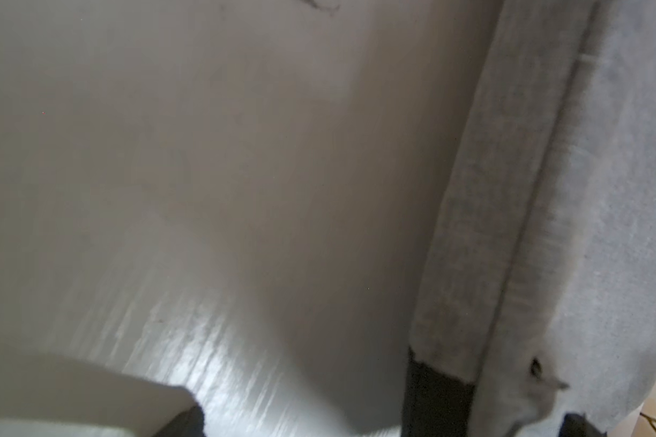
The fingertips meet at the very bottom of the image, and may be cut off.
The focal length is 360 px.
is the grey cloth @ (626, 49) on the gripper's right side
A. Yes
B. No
A
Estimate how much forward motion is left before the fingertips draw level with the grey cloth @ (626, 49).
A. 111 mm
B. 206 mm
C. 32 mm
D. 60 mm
C
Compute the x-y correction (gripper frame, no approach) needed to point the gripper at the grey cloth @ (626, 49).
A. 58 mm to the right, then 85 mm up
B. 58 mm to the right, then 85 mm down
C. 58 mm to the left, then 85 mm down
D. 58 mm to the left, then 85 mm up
A
